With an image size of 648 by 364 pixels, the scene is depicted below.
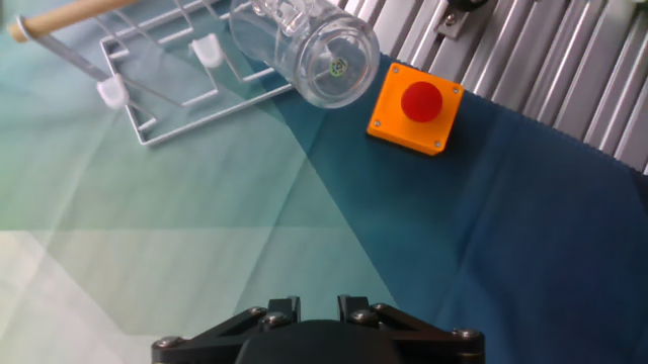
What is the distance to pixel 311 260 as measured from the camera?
0.514m

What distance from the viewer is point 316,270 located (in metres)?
0.513

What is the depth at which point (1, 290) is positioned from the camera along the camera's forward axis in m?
0.502

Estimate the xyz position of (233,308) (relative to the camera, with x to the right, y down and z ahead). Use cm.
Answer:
(-10.4, 14.5, 50.8)

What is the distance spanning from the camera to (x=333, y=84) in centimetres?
35.6

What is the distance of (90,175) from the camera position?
0.514 meters

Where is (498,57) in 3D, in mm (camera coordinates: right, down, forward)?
(200, -141, 537)

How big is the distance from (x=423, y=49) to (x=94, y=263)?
444mm

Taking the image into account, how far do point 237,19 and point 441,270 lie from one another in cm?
33.9

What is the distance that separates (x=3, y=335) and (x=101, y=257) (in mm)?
134

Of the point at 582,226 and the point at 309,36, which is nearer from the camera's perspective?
the point at 309,36

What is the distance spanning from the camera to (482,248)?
0.518 meters

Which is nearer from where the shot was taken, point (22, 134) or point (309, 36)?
point (309, 36)

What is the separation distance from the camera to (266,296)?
50.9 cm

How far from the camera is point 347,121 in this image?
0.526 meters

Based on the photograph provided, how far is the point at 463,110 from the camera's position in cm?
52.9

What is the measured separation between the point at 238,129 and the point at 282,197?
93 mm

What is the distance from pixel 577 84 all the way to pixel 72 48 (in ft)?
1.913

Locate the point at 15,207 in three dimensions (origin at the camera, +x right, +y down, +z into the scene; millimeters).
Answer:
(-345, 33, 509)

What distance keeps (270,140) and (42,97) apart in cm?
26.2
